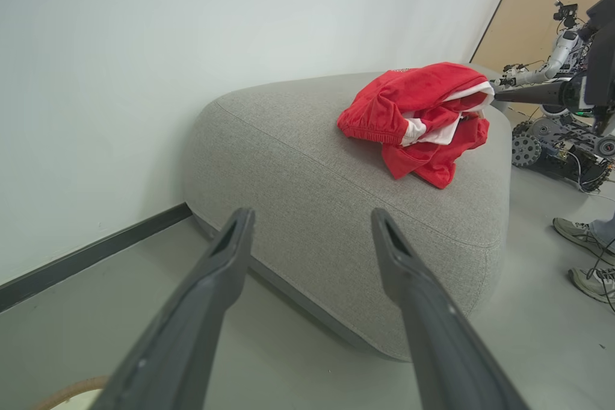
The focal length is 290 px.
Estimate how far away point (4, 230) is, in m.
0.381
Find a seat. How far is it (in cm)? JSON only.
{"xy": [315, 158], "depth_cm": 42.2}
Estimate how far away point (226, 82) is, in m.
0.567
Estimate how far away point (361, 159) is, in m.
0.421
